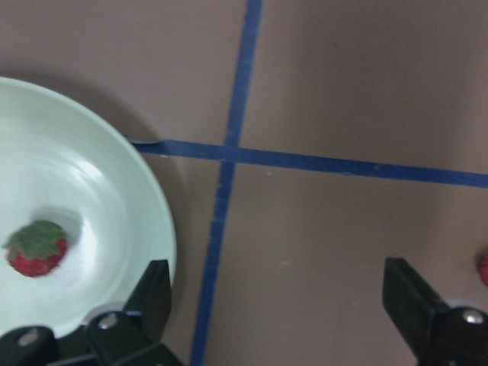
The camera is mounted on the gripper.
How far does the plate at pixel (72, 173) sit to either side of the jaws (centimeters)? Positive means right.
-11.8
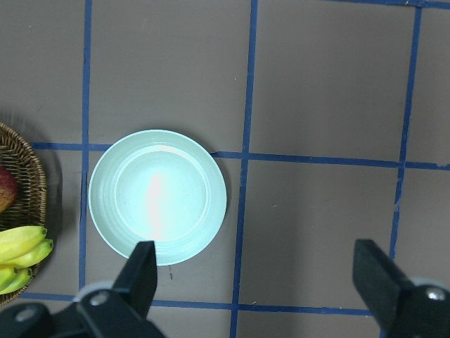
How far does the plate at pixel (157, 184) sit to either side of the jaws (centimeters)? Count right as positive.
-12.9
